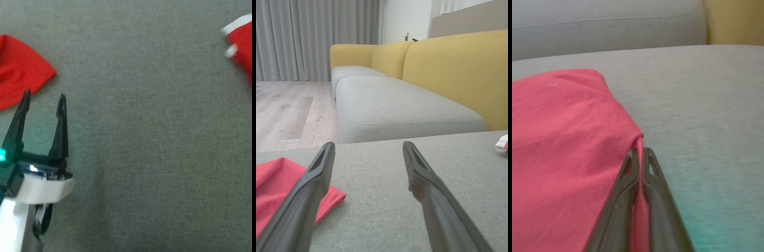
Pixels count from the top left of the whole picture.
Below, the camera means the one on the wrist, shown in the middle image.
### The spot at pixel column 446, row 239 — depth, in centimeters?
About 6.8 cm.

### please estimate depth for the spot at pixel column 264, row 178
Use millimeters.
About 179 mm.

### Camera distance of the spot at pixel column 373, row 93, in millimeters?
About 843 mm.

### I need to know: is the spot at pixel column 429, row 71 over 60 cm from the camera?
Yep.

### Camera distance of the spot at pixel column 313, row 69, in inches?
About 129.0 in.

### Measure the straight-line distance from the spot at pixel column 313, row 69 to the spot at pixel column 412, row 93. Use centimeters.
About 296.6 cm.

